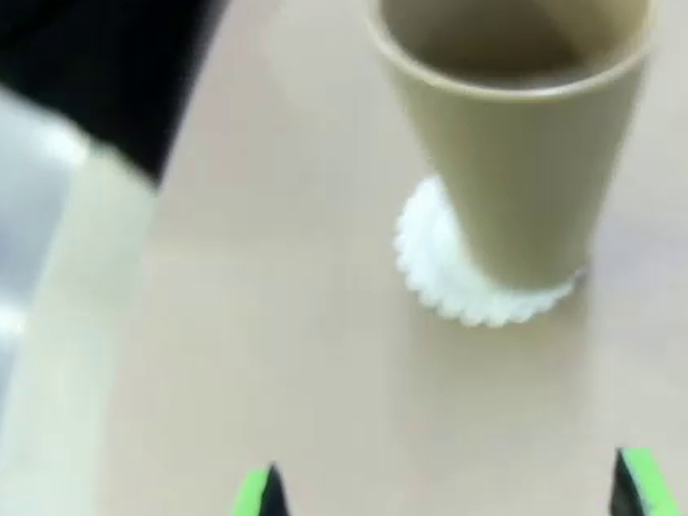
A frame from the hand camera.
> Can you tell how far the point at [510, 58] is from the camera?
23.0 centimeters.
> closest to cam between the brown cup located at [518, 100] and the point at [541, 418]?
The brown cup located at [518, 100].
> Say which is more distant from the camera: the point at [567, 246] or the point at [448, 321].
The point at [448, 321].
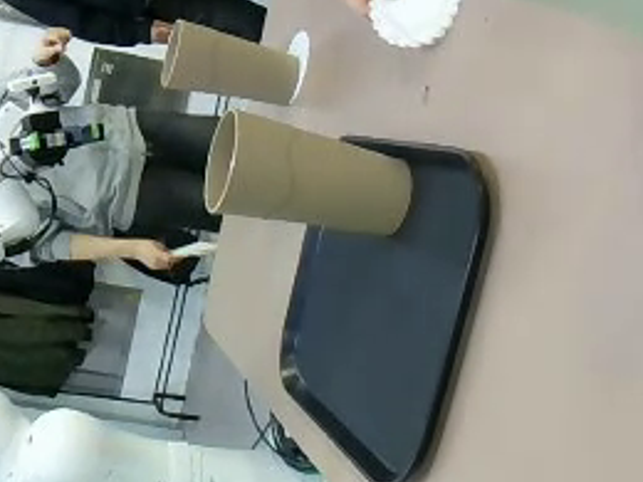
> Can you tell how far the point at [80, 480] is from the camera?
106.0 centimeters.
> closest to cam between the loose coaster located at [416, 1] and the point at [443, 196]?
The point at [443, 196].
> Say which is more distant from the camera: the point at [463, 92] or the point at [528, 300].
The point at [463, 92].
